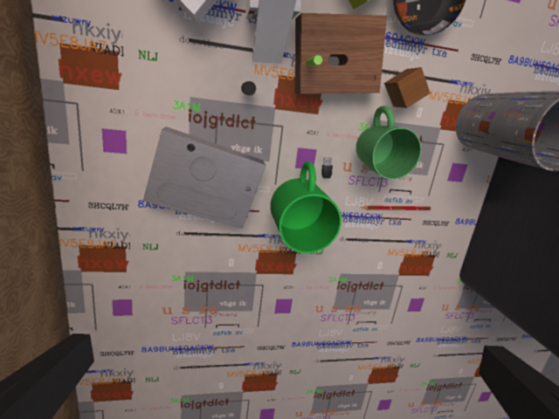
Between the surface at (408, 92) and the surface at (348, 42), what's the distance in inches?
4.5
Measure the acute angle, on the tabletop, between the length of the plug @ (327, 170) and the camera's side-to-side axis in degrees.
89
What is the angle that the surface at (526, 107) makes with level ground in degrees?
89
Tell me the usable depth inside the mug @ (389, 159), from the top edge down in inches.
2.7
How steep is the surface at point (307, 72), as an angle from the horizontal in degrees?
0
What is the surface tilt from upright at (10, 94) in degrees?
0
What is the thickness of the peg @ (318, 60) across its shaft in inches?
0.4
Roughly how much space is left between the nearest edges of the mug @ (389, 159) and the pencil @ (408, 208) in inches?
2.8
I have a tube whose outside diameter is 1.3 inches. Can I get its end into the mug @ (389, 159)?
yes
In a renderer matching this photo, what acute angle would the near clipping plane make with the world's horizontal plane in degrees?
23
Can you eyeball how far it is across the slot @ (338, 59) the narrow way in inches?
0.5
